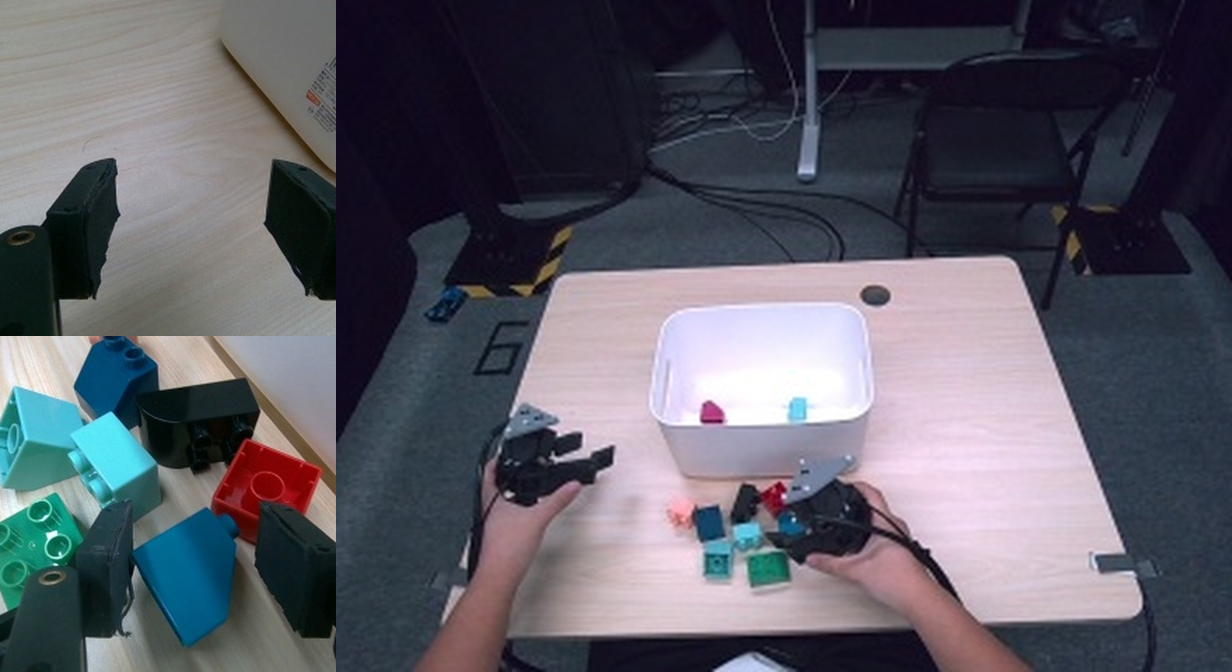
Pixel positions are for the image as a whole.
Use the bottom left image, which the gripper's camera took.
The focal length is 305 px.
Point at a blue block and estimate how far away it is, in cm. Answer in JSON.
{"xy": [191, 574], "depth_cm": 8.9}
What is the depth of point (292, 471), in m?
0.12
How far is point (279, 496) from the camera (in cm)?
9.9
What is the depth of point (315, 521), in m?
0.13
